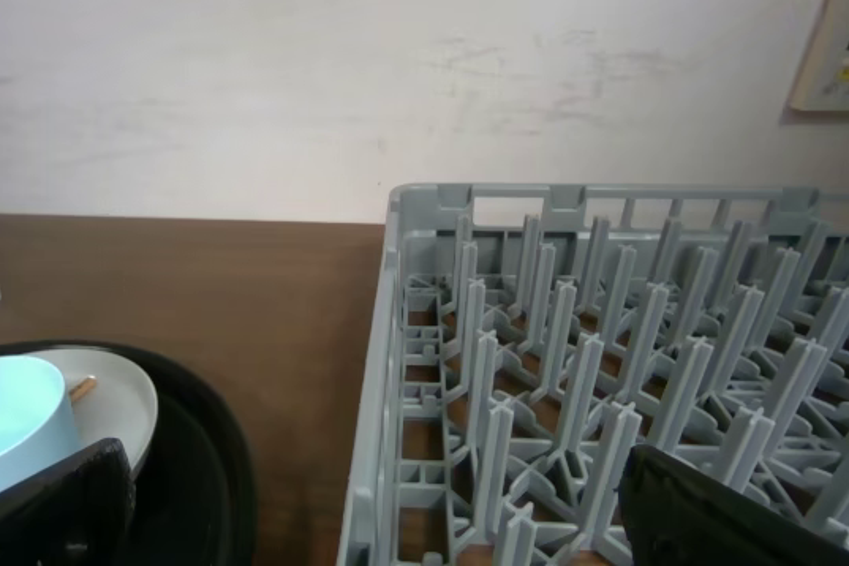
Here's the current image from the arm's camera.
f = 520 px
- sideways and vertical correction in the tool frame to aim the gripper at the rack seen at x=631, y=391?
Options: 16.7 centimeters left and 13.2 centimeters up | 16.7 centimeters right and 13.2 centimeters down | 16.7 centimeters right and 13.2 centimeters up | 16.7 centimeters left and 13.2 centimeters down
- 16.7 centimeters right and 13.2 centimeters down
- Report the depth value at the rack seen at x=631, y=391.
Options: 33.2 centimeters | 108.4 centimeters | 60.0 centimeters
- 33.2 centimeters
